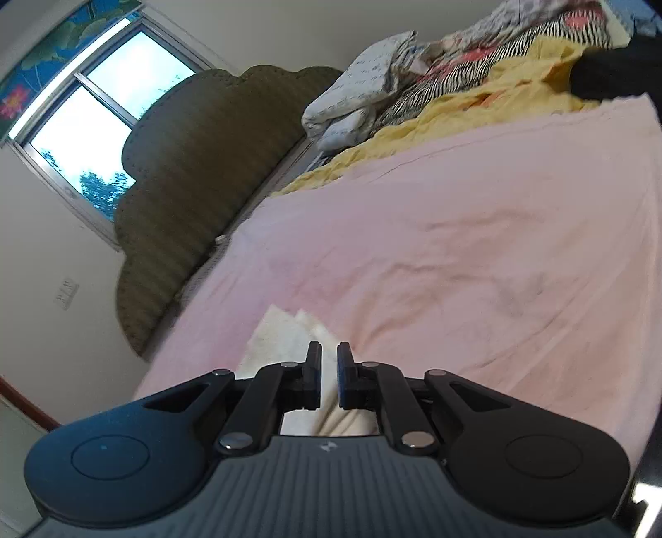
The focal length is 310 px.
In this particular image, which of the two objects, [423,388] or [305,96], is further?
[305,96]

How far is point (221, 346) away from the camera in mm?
438

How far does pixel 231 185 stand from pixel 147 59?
1057mm

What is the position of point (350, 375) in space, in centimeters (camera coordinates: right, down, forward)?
(0.7, 3.2, 9.9)

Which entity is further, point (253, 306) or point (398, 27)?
point (398, 27)

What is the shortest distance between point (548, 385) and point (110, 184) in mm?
1804

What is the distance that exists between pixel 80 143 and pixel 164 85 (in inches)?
23.49

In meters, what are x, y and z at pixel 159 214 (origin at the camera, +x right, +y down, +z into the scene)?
(-0.849, -0.324, 1.349)

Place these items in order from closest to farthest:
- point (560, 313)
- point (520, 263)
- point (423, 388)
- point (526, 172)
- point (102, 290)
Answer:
point (423, 388) < point (560, 313) < point (520, 263) < point (526, 172) < point (102, 290)

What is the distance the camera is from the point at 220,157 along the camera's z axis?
4.827 ft

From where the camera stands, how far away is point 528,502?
3.4 centimetres

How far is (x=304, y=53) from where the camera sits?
1.674 meters

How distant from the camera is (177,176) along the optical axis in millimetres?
1372

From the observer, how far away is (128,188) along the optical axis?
1.263 m

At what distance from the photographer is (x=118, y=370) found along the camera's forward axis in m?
1.310

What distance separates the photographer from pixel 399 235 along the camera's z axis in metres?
0.274

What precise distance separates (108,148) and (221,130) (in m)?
0.666

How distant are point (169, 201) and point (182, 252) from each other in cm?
26.7

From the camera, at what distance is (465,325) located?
169mm

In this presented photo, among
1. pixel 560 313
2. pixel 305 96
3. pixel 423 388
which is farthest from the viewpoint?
pixel 305 96

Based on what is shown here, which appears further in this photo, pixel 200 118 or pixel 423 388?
pixel 200 118

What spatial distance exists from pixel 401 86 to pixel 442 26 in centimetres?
108.4

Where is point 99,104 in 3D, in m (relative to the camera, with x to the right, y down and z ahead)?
(-1.328, -1.009, 1.181)
